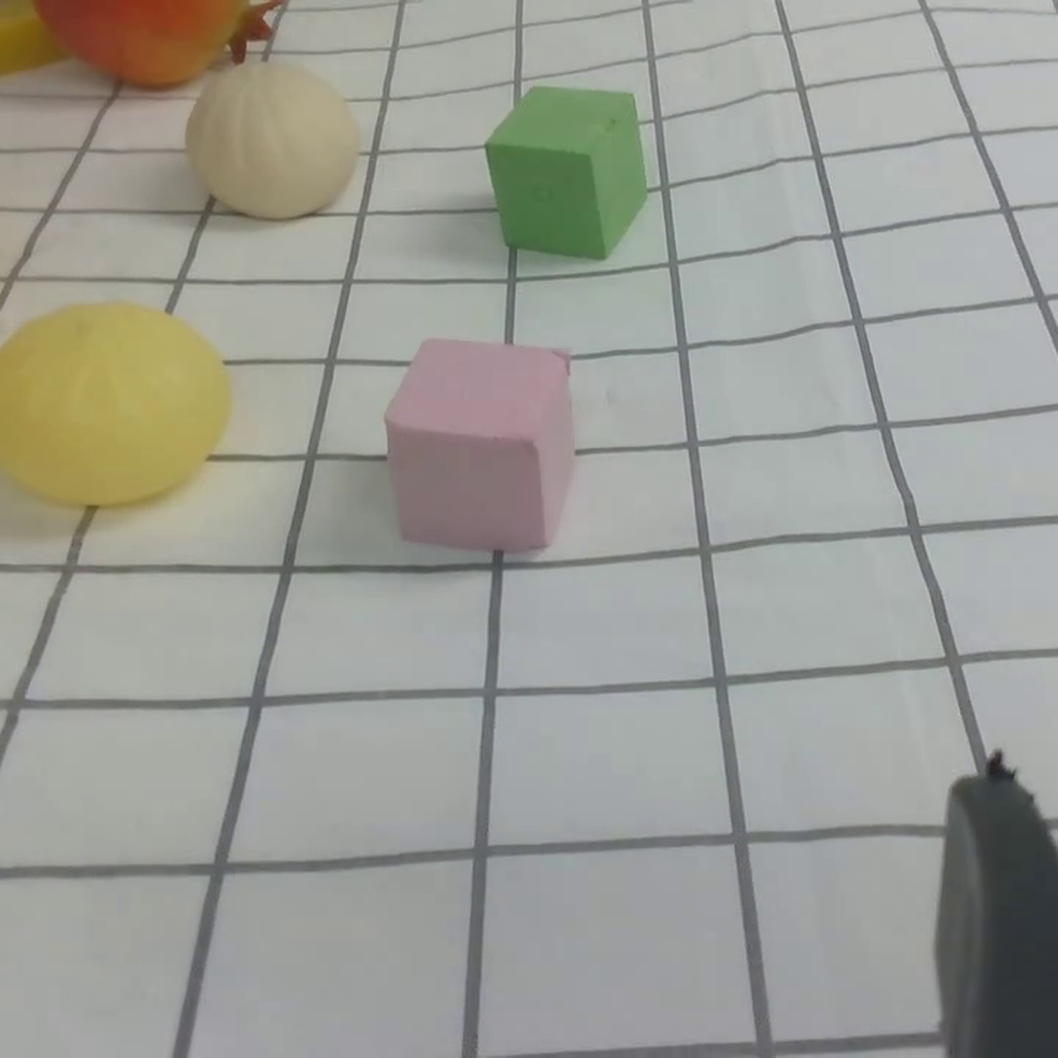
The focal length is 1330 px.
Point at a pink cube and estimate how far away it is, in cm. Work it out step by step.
Location: (479, 416)
Edge pixels: (475, 549), (483, 345)
Apparent size = sqrt((483 - 475)^2 + (549 - 345)^2) = 204 px
Real size: about 4.7 cm
Distance = focal length * real size / apparent size = 1330 * 4.7 / 204 = 30.6 cm
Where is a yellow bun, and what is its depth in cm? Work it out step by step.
Location: (100, 409)
Edge pixels: (103, 304), (103, 504)
Apparent size = 504 - 304 = 200 px
Real size: about 4.6 cm
Distance = focal length * real size / apparent size = 1330 * 4.6 / 200 = 30.6 cm
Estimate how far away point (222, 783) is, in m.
0.259
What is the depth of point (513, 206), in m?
0.392
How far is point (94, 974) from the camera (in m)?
0.229
